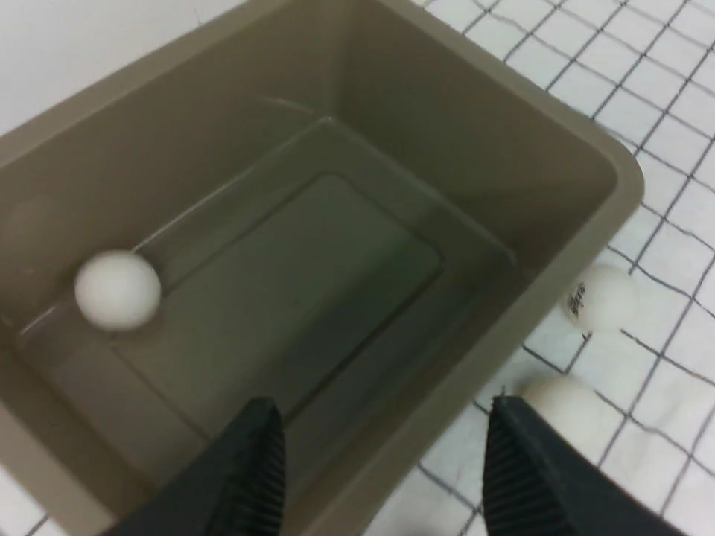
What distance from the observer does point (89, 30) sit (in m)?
0.297

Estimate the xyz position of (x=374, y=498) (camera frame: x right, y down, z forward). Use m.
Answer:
(0.006, 0.083, 0.241)

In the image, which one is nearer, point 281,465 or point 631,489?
point 281,465

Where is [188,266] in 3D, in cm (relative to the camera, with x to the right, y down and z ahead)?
(-9.5, -0.1, 38.0)

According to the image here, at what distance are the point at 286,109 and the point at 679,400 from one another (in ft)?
0.940

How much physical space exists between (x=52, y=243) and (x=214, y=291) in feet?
0.278

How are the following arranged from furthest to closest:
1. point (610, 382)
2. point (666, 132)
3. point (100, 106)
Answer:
point (666, 132), point (610, 382), point (100, 106)

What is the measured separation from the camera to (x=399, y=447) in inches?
9.90

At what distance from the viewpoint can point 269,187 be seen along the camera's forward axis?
0.418 metres

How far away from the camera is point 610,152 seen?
0.345 metres

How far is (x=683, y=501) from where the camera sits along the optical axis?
1.135 feet

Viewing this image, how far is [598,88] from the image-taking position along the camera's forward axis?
512mm

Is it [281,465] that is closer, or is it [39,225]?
[281,465]

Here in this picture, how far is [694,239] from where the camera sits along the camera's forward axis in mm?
443

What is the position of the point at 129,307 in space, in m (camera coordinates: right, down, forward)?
(-0.115, 0.020, 0.343)

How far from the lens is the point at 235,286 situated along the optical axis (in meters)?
0.378

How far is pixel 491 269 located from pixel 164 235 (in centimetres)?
19.3

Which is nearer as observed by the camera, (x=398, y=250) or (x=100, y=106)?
(x=100, y=106)

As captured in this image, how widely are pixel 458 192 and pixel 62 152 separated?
0.723 ft

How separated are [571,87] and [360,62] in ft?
0.621

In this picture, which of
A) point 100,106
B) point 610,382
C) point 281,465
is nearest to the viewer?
point 281,465

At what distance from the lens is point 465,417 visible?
356mm

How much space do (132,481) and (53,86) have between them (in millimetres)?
182
